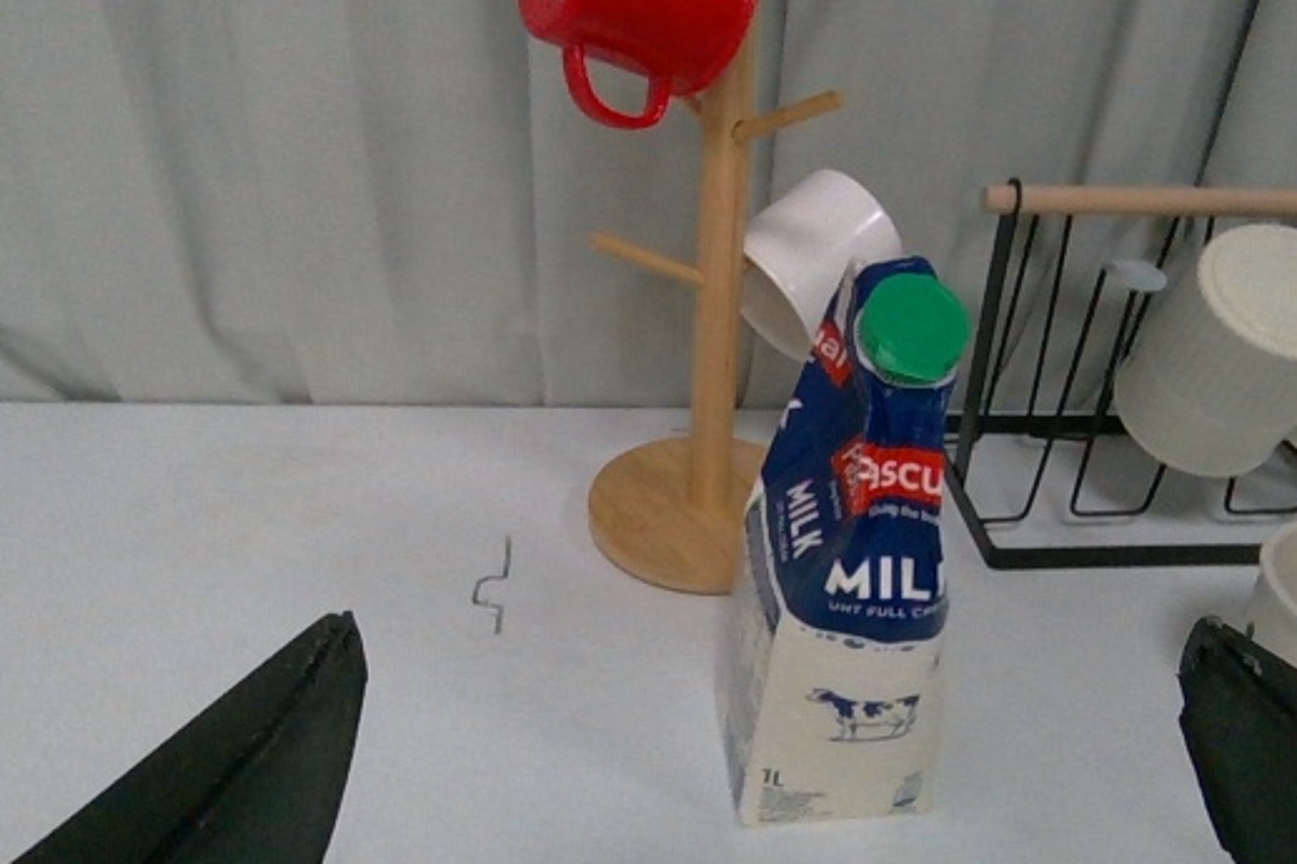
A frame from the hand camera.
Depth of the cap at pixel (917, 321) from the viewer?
Roughly 27.9 cm from the viewpoint.
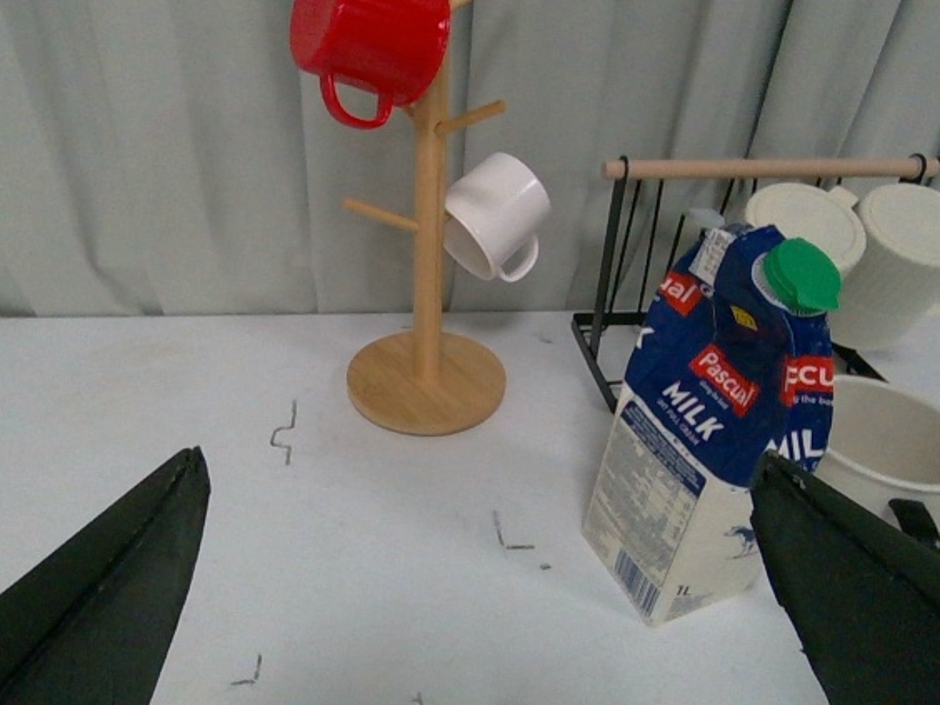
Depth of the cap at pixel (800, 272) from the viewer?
Roughly 26.4 cm from the viewpoint.
